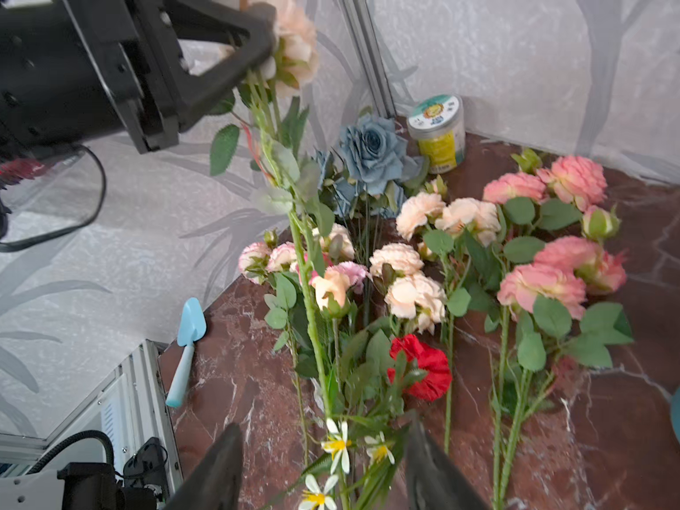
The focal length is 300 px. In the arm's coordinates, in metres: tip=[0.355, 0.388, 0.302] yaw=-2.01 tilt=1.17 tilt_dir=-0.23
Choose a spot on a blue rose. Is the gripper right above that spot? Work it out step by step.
Blue rose: at (371, 145)
Where the gripper would land: (449, 489)
Gap right in the image: about 0.003 m
Gap up in the image: about 0.358 m
Image right, in the arm's axes = (cos(yaw), sin(yaw)) = (cos(-2.01), sin(-2.01)) = (-0.425, -0.905)
Image up, in the arm's axes = (-sin(yaw), cos(yaw)) = (0.905, -0.425)
Move = gap right * image right + gap up * image up = 0.003 * (-0.425, -0.905) + 0.358 * (0.905, -0.425) = (0.323, -0.155) m
Goal = tip + move = (0.355, 0.388) + (0.323, -0.155) = (0.678, 0.233) m
Length of the move = sqrt(0.323^2 + (-0.155)^2) = 0.358 m
Lined up (within 0.02 m)? 0.358 >= 0.02, so no
